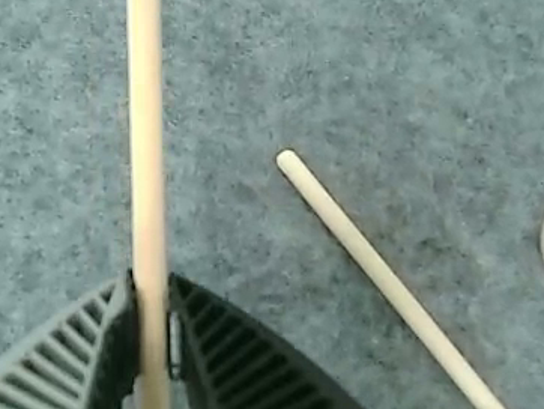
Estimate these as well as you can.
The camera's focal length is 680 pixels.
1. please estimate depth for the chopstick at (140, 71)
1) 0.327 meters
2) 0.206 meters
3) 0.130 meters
3)
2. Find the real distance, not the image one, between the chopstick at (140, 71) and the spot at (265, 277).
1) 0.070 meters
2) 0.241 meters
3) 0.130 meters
1)
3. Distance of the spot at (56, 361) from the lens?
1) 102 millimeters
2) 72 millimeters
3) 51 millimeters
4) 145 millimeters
1)
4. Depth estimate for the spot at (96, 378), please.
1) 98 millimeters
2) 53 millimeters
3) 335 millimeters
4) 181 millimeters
1)
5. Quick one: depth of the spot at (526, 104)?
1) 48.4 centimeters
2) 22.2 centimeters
2)
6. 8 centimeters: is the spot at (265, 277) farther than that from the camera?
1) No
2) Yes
2)
